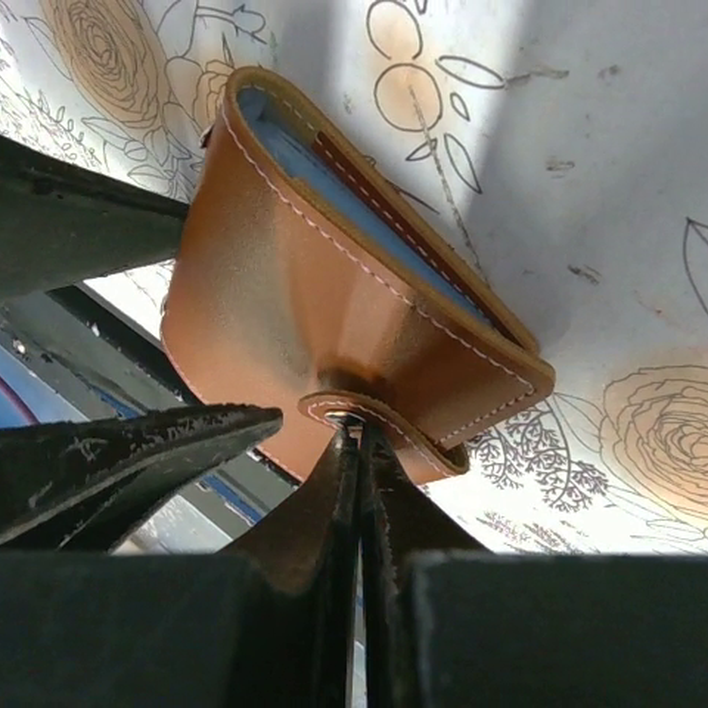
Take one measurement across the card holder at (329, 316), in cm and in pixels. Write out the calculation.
Real size: about 8.2 cm
Edge pixels: (199, 190), (465, 470)
Size in pixels = sqrt((465 - 199)^2 + (470 - 190)^2) = 386 px
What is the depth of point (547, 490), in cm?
14.5
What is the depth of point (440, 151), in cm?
10.2
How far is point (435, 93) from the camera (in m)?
0.096
